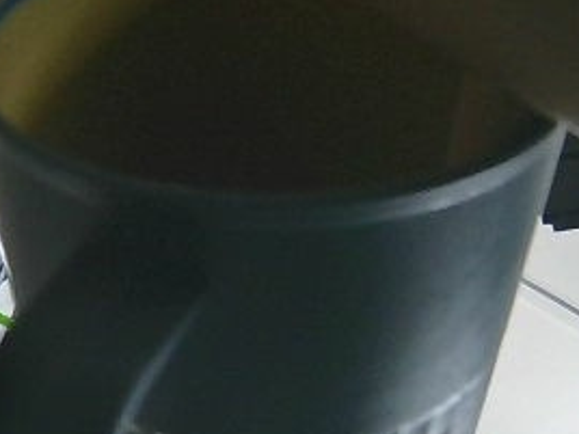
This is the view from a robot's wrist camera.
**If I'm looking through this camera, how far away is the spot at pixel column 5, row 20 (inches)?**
5.4 in.

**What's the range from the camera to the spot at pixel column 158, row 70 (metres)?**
About 0.151 m.

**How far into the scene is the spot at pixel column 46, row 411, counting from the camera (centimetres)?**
Around 9.7 cm.

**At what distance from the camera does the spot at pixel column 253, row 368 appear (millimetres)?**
The depth is 120 mm.

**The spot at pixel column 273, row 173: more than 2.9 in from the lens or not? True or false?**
true

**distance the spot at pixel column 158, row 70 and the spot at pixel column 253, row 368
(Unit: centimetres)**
That's roughly 5.3 cm.

